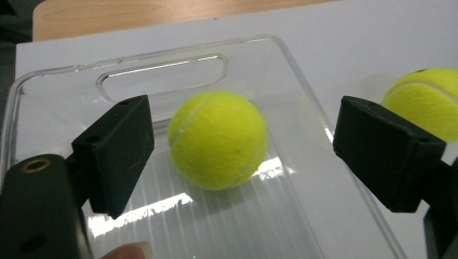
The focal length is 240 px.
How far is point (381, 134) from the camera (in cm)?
7.7
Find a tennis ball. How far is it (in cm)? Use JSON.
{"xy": [218, 142], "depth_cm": 13.2}
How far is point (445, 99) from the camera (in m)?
0.17
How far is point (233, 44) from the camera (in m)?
0.16
